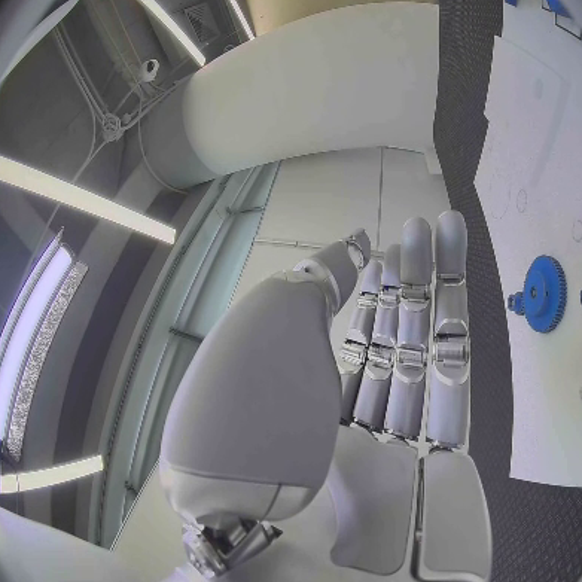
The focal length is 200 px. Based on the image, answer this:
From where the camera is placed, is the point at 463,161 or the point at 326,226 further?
the point at 326,226

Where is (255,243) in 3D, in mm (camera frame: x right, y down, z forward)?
(-235, -251, 1313)

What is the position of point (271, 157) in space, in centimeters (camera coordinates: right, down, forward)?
(-15.5, -79.6, 139.5)

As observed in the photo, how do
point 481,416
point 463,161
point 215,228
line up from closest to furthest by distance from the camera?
point 481,416 < point 463,161 < point 215,228

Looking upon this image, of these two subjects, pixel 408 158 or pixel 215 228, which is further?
pixel 215 228

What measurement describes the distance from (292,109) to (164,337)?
1.76 meters

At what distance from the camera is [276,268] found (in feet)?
3.89

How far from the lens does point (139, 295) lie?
1.50 meters

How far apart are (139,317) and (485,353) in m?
1.95

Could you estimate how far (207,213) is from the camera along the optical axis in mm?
1883

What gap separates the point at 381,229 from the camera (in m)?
1.10

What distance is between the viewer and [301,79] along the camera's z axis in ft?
3.02

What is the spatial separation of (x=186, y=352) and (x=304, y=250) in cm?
118.2

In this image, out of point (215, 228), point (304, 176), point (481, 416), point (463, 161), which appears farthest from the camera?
point (215, 228)

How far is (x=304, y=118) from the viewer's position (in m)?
1.10

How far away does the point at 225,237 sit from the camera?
191.1 centimetres

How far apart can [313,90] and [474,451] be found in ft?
4.50

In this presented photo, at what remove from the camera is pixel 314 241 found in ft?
3.90

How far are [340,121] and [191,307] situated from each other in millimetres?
1637

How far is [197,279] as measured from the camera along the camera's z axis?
70.98 inches

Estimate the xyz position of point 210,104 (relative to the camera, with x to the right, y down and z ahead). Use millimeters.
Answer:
(-570, -1021, 1137)

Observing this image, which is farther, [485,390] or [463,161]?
[463,161]

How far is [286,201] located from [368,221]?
1.881 feet
